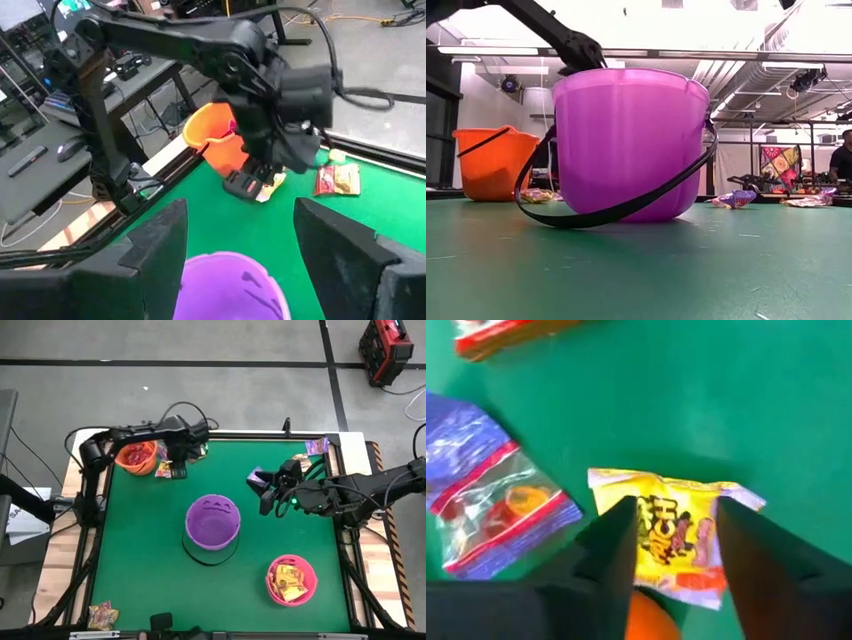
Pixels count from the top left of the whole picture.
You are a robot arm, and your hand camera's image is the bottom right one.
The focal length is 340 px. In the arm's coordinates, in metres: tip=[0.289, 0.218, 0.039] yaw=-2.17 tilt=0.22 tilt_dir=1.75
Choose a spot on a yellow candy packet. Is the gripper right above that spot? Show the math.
Yellow candy packet: at (675, 529)
Going straight down, the gripper lands at: (686, 475)
Error right in the image ≈ -0.004 m
Error up in the image ≈ -0.019 m
Image right, in the arm's axes = (cos(yaw), sin(yaw)) = (cos(-2.17), sin(-2.17)) = (-0.564, -0.826)
Image up, in the arm's axes = (-sin(yaw), cos(yaw)) = (0.826, -0.564)
Move = error right × image right + error up × image up = -0.004 × (-0.564, -0.826) + (-0.019) × (0.826, -0.564) = (-0.013, 0.014) m
Goal = tip + move = (0.289, 0.218) + (-0.013, 0.014) = (0.276, 0.232) m
Length of the move = √((-0.013)² + 0.014²) = 0.019 m
Lined up (within 0.02 m)? 0.019 < 0.02, so yes
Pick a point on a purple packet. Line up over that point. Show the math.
Purple packet: at (472, 493)
Going straight down, the gripper lands at: (686, 475)
Error right in the image ≈ -0.102 m
Error up in the image ≈ -0.024 m
Image right, in the arm's axes = (cos(yaw), sin(yaw)) = (cos(-2.17), sin(-2.17)) = (-0.564, -0.826)
Image up, in the arm's axes = (-sin(yaw), cos(yaw)) = (0.826, -0.564)
Move = error right × image right + error up × image up = -0.102 × (-0.564, -0.826) + (-0.024) × (0.826, -0.564) = (0.038, 0.098) m
Goal = tip + move = (0.289, 0.218) + (0.038, 0.098) = (0.327, 0.316) m
Length of the move = √(0.038² + 0.098²) = 0.105 m
Lined up to begin with (within 0.02 m)? 0.105 ≥ 0.02, so no
